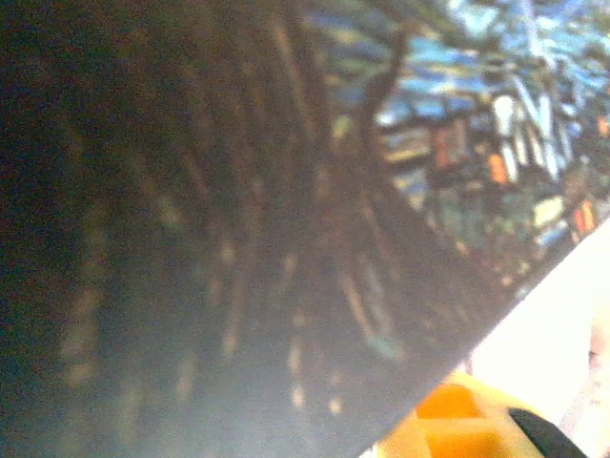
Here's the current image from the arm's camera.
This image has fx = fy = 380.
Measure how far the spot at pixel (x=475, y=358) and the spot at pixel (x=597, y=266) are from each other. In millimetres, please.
around 306 mm
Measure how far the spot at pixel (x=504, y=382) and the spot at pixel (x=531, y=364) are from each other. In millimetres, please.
around 58 mm
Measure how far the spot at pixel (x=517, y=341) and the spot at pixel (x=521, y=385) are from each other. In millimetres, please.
around 49 mm
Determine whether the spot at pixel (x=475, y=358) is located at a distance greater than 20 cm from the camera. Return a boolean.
true
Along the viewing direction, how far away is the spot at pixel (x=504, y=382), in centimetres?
around 29.4 cm
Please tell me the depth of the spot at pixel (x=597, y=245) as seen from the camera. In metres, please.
around 0.437 m
